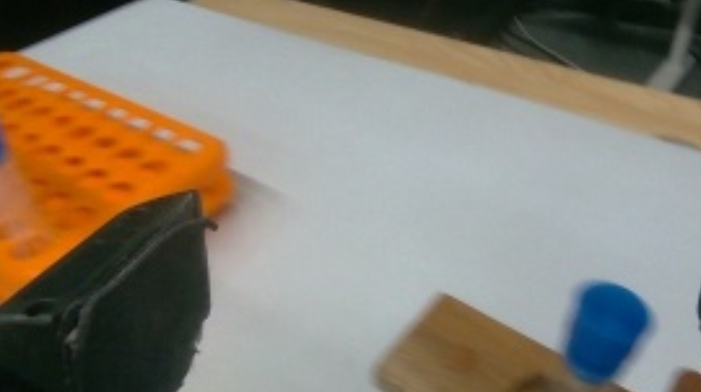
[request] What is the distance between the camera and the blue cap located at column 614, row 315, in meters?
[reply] 0.119
